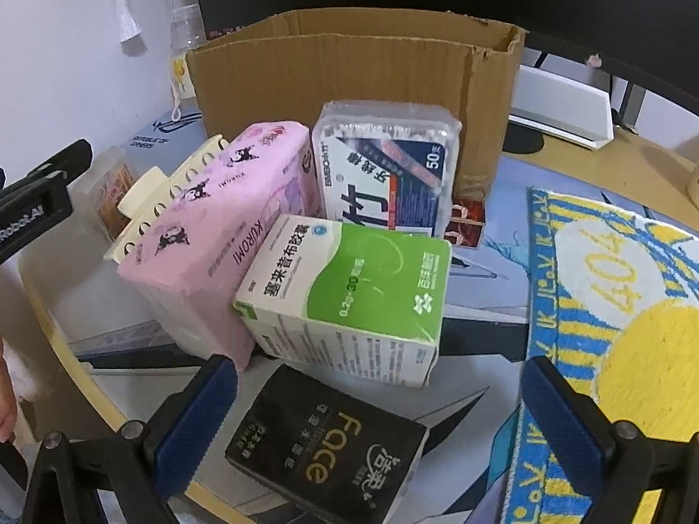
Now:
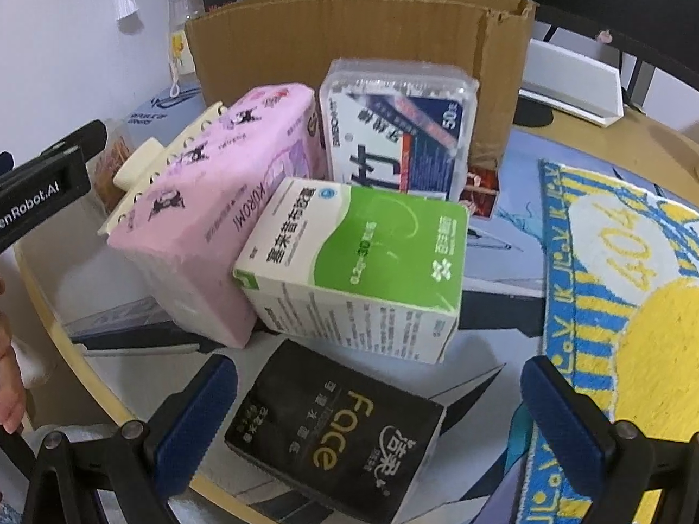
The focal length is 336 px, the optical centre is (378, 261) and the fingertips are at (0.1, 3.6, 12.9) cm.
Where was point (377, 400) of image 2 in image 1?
[365, 421]
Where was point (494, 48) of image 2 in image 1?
[479, 85]
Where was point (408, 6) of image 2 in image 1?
[398, 45]
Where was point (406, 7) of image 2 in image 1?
[395, 46]
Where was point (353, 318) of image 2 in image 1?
[343, 347]
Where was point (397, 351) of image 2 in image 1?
[385, 376]
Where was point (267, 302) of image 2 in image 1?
[265, 331]
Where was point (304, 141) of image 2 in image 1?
[299, 178]
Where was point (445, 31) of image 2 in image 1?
[432, 70]
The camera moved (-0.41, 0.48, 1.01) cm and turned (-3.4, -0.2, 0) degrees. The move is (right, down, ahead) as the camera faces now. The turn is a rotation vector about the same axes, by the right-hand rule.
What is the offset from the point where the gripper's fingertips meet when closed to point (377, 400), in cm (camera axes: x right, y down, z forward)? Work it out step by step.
In image 1: (365, 421)
Lens distortion: too large to triangulate
Depth by eye ≈ 10.4 cm
Right of the camera ≈ 0.0 cm
Down from the camera ≈ 4.6 cm
Offset = (right, down, depth) − fingertips = (0.0, 4.6, 10.4) − (0.1, 3.6, 12.9) = (-0.1, 1.0, -2.5) cm
Would closing now pinch that exact spot? maybe
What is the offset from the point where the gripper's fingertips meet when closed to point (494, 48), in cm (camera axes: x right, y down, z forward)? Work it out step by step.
In image 1: (479, 85)
Lens distortion: too large to triangulate
Depth by eye ≈ 12.6 cm
Right of the camera ≈ 5.4 cm
Down from the camera ≈ -9.9 cm
Offset = (right, down, depth) − fingertips = (5.4, -9.9, 12.6) − (0.1, 3.6, 12.9) = (5.3, -13.5, -0.3) cm
Would closing now pinch that exact spot? no
